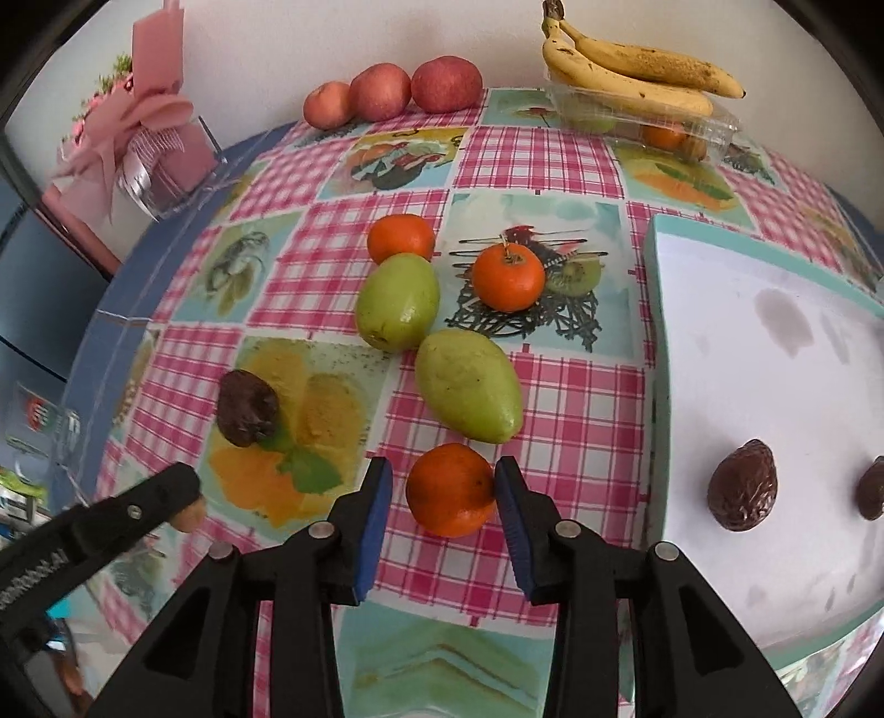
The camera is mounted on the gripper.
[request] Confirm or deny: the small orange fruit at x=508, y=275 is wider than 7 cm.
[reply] No
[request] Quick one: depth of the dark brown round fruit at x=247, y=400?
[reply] 15.0 cm
